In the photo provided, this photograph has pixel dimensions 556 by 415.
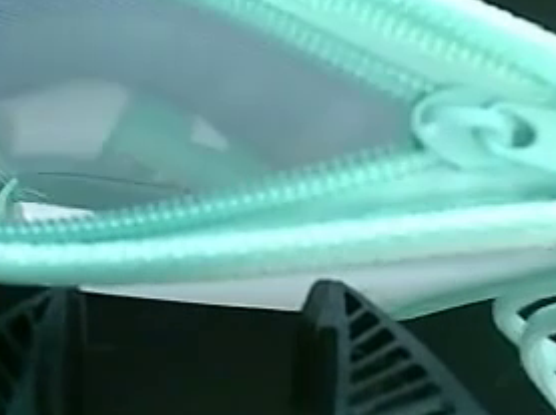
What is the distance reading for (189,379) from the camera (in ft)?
0.964

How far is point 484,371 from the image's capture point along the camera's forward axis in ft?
1.023

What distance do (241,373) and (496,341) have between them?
0.087 meters

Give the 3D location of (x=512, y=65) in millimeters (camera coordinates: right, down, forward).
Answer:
(30, -19, 124)

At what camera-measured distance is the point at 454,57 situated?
0.407 ft

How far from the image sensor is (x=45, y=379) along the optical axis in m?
0.122

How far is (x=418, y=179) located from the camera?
12.9 centimetres

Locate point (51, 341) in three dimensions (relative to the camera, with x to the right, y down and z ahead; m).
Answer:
(-0.032, 0.019, 0.124)

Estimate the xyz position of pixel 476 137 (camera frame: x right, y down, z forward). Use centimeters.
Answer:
(2.6, -1.0, 12.6)

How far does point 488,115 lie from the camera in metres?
0.125

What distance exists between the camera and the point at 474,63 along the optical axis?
124 mm

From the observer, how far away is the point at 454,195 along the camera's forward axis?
5.10 inches

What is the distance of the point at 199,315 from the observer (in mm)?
304
